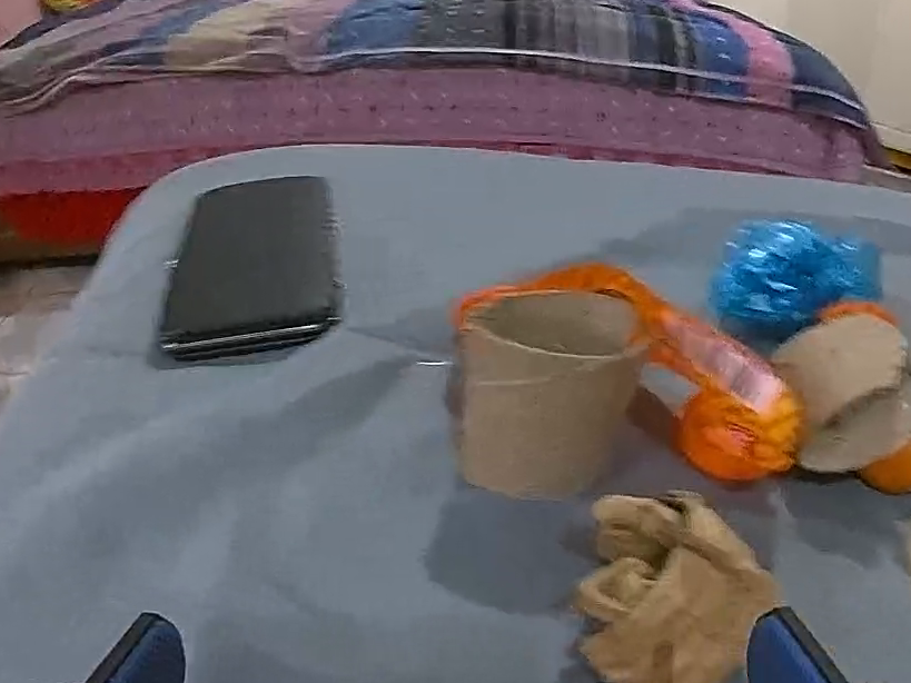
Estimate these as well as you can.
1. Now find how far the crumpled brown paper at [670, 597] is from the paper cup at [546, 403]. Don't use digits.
Sixty-nine millimetres
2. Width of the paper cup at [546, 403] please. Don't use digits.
Fifty-six millimetres
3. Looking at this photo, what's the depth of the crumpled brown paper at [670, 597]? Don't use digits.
One hundred fifty-six millimetres
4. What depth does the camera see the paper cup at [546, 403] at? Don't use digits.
One hundred ninety-nine millimetres
